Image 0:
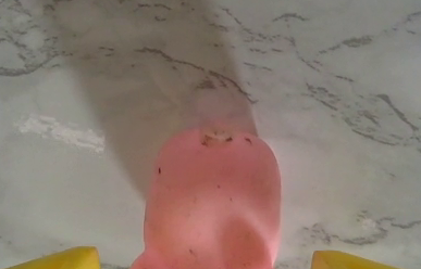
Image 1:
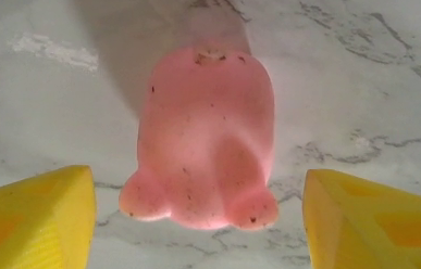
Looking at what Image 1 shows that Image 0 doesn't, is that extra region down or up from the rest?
Down.
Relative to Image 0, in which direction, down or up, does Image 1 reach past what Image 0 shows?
Down.
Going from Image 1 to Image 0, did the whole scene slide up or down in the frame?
Down.
